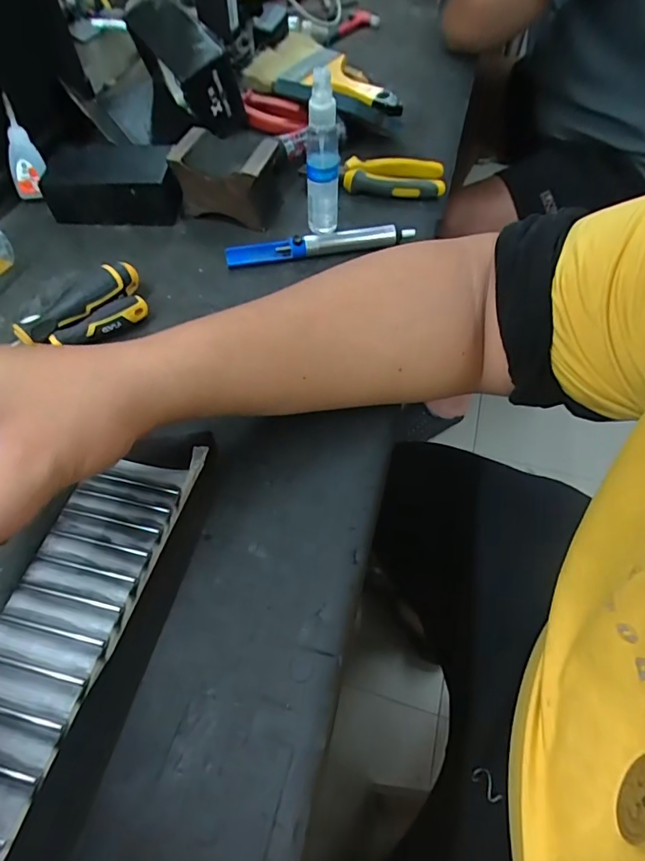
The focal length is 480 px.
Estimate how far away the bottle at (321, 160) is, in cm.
43.1
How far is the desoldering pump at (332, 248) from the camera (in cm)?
45.5
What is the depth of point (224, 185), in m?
0.453
